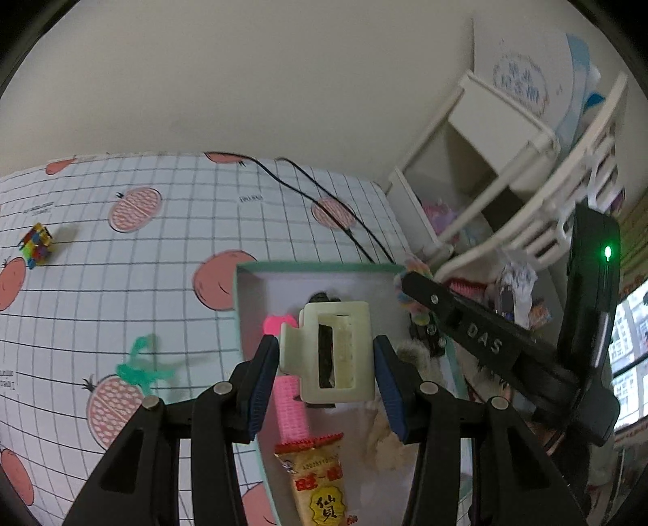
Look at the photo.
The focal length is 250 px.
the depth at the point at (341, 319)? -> About 135 mm.
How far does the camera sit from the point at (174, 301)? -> About 182 mm.
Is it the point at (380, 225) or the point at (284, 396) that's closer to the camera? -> The point at (284, 396).
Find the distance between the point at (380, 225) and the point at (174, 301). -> About 285 mm.
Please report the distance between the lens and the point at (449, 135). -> About 385 mm.
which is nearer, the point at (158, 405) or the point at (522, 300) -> The point at (158, 405).
